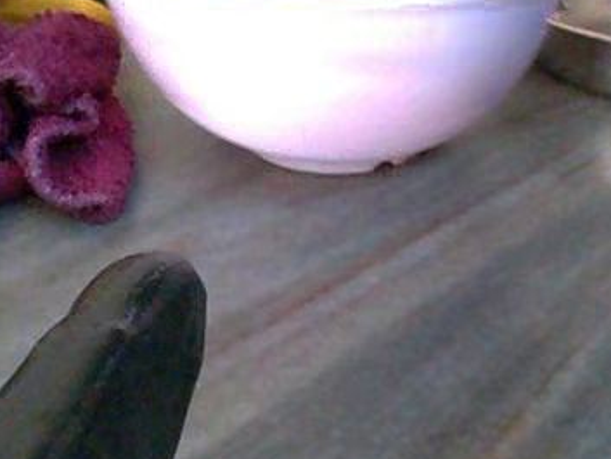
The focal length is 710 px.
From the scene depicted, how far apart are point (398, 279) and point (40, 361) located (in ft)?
0.370

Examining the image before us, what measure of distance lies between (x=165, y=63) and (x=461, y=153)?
99 mm

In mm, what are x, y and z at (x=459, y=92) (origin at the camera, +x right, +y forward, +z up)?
(41, 183, 36)

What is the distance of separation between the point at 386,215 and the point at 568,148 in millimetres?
77

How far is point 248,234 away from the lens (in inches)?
7.56

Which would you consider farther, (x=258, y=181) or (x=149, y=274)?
(x=258, y=181)

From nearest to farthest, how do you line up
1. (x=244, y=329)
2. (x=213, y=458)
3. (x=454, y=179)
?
(x=213, y=458)
(x=244, y=329)
(x=454, y=179)

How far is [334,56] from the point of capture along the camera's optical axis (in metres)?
0.164

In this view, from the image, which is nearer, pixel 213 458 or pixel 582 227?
pixel 213 458

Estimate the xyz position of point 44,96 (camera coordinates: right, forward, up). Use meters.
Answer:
(-0.072, 0.203, 0.037)

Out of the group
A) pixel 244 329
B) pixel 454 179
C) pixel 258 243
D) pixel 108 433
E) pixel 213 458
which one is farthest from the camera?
pixel 454 179

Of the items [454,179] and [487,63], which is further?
[454,179]

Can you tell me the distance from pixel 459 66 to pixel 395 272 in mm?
54

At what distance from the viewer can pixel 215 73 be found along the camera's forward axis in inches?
7.00

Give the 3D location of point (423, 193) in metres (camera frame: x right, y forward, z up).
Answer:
(0.036, 0.208, 0.011)

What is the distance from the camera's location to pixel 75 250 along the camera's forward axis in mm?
188

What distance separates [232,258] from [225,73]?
0.152 feet

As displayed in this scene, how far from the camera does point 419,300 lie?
165 mm

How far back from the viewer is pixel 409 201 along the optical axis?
0.668 ft

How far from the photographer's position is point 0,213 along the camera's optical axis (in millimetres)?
202

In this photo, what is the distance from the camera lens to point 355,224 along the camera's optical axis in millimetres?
194

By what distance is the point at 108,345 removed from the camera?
72mm
